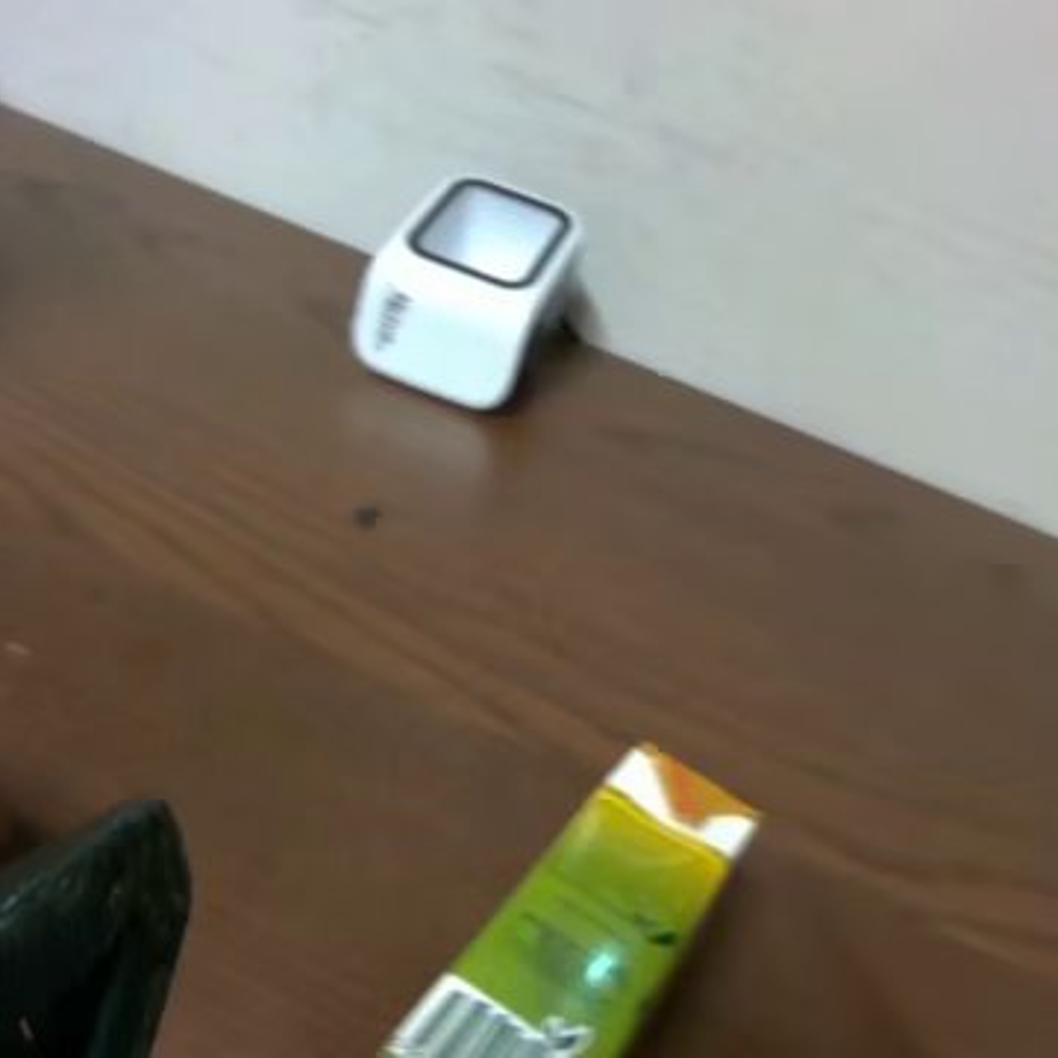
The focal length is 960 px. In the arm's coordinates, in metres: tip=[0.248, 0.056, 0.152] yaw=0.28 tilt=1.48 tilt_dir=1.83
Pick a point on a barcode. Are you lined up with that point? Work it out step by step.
Barcode: at (459, 1009)
Spot straight below the gripper: below the picture
Gap right in the picture ≈ -0.009 m
Gap up in the picture ≈ 0.051 m
Picture right, in the arm's axes = (cos(yaw), sin(yaw)) = (cos(0.28), sin(0.28)) = (0.961, 0.276)
Picture up, in the arm's axes = (-sin(yaw), cos(yaw)) = (-0.276, 0.961)
Move = gap right × picture right + gap up × picture up = -0.009 × (0.961, 0.276) + 0.051 × (-0.276, 0.961) = (-0.023, 0.047) m
Goal = tip + move = (0.248, 0.056) + (-0.023, 0.047) = (0.225, 0.103) m
Length of the move = √((-0.023)² + 0.047²) = 0.052 m
Lined up (within 0.02 m)? 0.052 ≥ 0.02, so no
